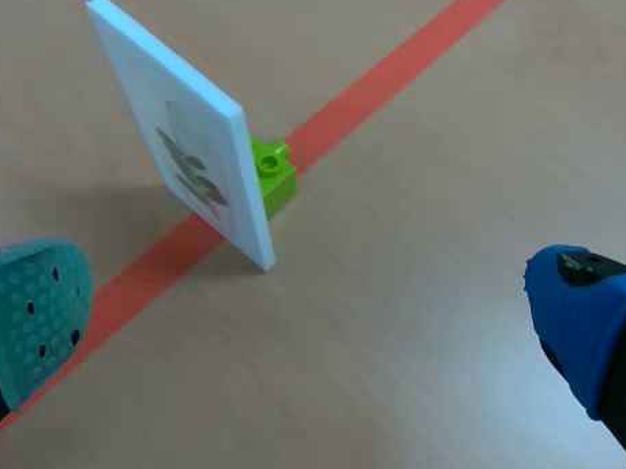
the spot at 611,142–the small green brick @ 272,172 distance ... 169 mm
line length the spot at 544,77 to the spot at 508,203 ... 83 mm
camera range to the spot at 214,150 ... 173 mm
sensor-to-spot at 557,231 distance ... 236 mm
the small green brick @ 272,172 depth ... 228 mm
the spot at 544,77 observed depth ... 275 mm
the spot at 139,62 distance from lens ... 164 mm
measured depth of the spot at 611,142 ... 254 mm
